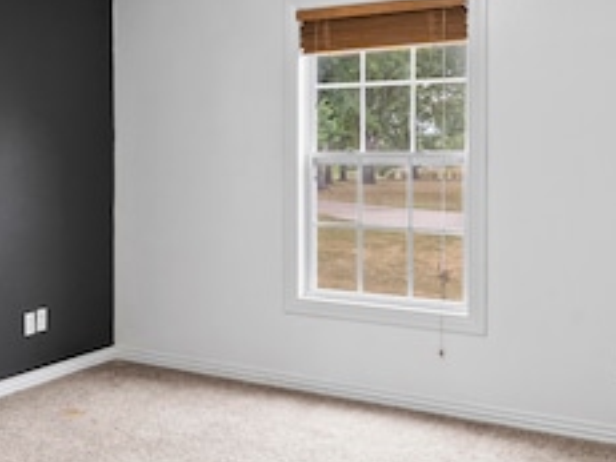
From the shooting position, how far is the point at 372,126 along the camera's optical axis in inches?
195

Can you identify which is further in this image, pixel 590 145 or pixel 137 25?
pixel 137 25

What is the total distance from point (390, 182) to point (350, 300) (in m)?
0.66

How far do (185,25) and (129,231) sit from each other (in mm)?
1309

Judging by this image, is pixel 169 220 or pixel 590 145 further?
pixel 169 220

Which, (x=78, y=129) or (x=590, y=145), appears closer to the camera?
(x=590, y=145)

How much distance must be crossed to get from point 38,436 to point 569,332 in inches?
97.2

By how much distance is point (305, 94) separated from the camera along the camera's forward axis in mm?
5040

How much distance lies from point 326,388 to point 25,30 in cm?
253

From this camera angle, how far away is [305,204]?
5075 mm

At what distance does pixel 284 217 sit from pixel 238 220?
289mm

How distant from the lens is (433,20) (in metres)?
4.61

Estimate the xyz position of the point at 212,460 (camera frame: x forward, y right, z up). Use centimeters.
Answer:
(391, -42, -96)

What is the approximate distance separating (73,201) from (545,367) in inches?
104

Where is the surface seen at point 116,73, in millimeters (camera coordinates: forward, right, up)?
(5437, -1197, 976)

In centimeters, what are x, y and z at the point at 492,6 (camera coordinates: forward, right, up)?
(447, 87, 109)

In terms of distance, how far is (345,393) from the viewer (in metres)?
4.97

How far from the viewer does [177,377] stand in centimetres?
522

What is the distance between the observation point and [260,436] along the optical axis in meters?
4.26

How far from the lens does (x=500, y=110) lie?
14.8ft

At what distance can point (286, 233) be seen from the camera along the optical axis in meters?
5.06
